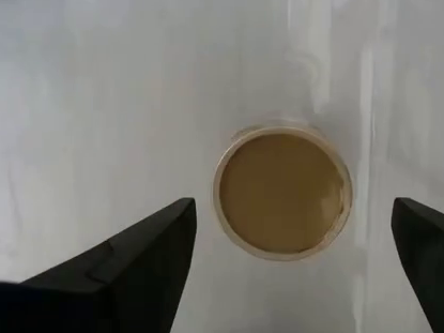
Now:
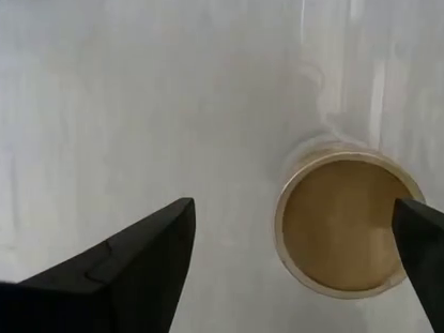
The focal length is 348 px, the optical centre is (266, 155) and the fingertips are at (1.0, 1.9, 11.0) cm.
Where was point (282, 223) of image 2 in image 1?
[220, 194]
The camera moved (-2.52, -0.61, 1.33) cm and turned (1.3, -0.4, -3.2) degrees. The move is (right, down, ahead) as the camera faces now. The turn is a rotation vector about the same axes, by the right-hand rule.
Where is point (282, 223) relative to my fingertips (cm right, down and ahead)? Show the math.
Same point in image 1: (220, 194)
Lens distortion: small
Corrected for the turn = (220, 194) rotated by (-1.3, 0.4, 3.2) degrees = (220, 199)
Disparity in x = 220 - 282 = -62 px
Pixels from centre = 220 - 266 = -46 px
Depth = (focal length × move right - pixels from centre × move ahead) / disparity = (348 × (-2.52) - (-46) × 1.33) / (-62) = (-876.96 - (-61.18)) / (-62) = -815.78 / (-62) = 13.2 cm
Right of the camera = (x - centre x) × depth / focal length = (282 - 266) × 13.2 / 348 = 0.6 cm
Down from the camera = (y - centre y) × depth / focal length = (223 - 155) × 13.2 / 348 = 2.6 cm
From the fingertips = (right, down, depth) - fingertips = (0.6, 2.6, 13.2) - (1.0, 1.9, 11.0) = (-0.4, 0.7, 2.2) cm
Would closing now pinch that exact spot? no
